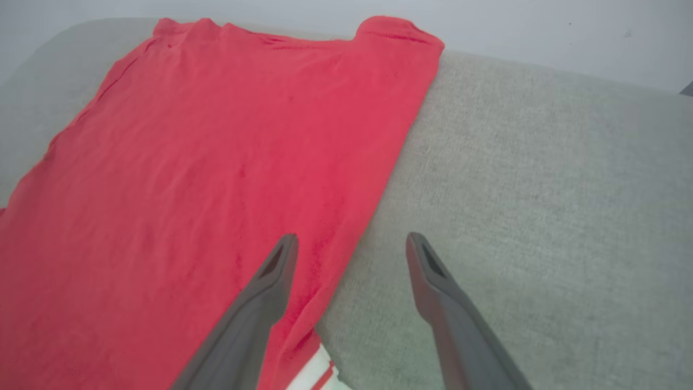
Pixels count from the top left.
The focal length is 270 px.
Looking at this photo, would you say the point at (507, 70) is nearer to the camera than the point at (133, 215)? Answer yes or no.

No.

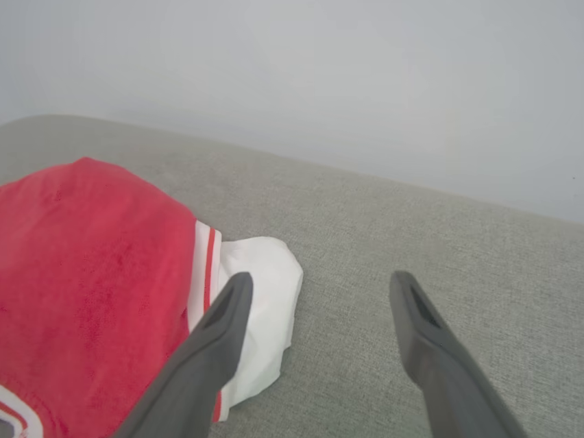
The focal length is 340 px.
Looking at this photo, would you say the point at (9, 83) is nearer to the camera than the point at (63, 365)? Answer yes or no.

No.

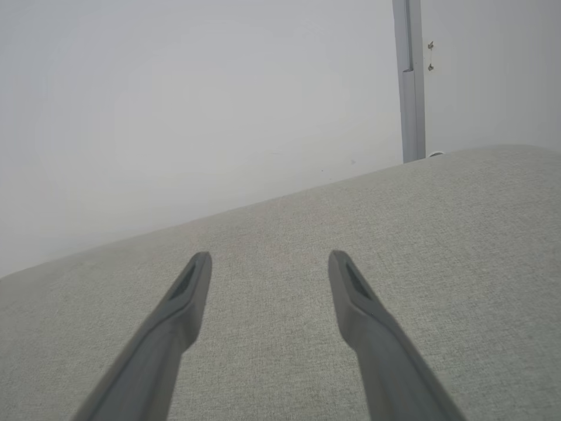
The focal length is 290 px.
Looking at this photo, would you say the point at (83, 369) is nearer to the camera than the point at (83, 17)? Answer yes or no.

Yes.

